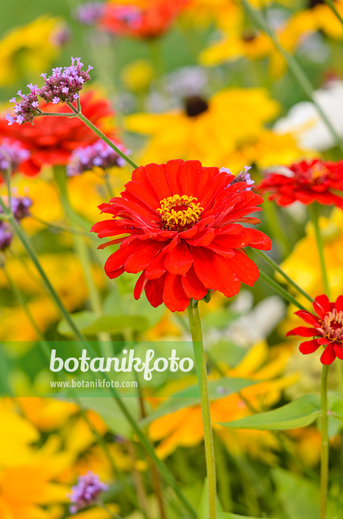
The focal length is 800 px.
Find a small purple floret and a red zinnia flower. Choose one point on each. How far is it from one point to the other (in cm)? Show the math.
Small purple floret: pixel (94, 158), depth: about 46.2 cm
Red zinnia flower: pixel (183, 233), depth: about 33.5 cm
Offset in the image plane: about 6.8 cm
Depth offset = 46.2 - 33.5 = 12.7 cm
Total distance = sqrt(offset in the image plane^2 + depth offset^2) = sqrt(6.8^2 + 12.7^2) = 14.4 cm
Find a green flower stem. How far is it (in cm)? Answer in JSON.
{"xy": [84, 261], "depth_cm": 54.3}
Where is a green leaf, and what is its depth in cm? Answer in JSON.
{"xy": [195, 396], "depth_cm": 44.5}
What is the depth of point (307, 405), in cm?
38.6
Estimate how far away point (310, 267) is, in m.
0.539
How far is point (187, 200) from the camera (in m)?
0.369
